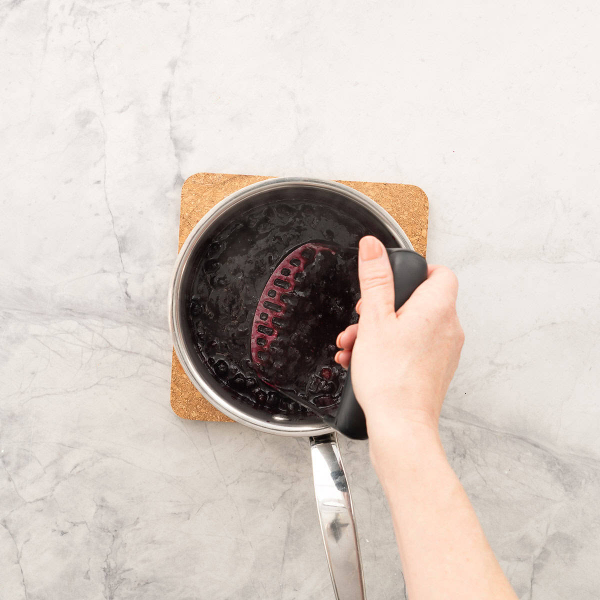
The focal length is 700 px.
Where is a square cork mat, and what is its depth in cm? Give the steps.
Position in the image: (225, 185)
Edges: (173, 353), (403, 183)
Apparent span = √((403 − 173)² + (353 − 183)²) = 286 px
Real span ≈ 23.6 cm
Depth = focal length × real span / apparent span = 700 × 23.6 / 286 = 57.8 cm
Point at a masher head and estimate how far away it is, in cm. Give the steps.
Position in the image: (304, 323)
Edges: (294, 399), (316, 240)
Apparent span = √((316 − 294)² + (399 − 240)²) = 161 px
Real span ≈ 11.5 cm
Depth = focal length × real span / apparent span = 700 × 11.5 / 161 = 50.0 cm
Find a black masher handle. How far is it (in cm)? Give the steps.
Position in the image: (402, 291)
Edges: (343, 433), (413, 253)
Apparent span = √((413 − 343)² + (433 − 253)²) = 193 px
Real span ≈ 11.6 cm
Depth = focal length × real span / apparent span = 700 × 11.6 / 193 = 42.1 cm
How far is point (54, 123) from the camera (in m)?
0.591
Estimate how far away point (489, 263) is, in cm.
59.5
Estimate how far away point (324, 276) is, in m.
0.500
